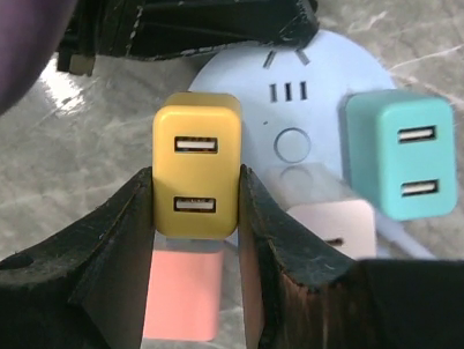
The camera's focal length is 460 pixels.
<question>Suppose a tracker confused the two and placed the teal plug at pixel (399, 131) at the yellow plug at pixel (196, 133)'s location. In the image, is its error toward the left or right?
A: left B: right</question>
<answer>A</answer>
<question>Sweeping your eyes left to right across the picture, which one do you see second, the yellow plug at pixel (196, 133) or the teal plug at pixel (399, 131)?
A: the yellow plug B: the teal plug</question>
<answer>B</answer>
